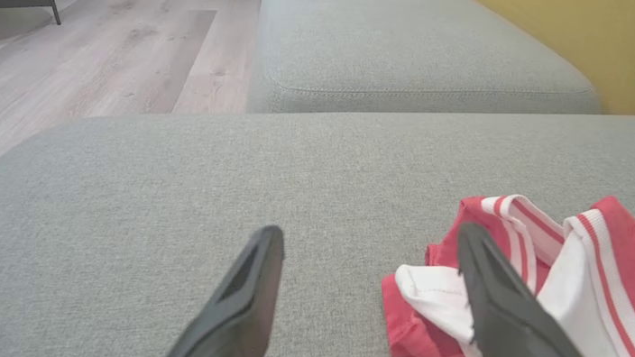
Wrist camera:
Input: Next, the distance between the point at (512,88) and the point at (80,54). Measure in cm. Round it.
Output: 160 centimetres
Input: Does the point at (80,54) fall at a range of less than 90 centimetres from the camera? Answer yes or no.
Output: No
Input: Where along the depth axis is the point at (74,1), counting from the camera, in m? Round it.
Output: 2.40 metres
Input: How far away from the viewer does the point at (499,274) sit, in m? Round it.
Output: 0.08 metres
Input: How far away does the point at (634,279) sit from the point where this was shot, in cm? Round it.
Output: 18 centimetres
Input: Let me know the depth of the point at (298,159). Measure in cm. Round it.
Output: 38 centimetres
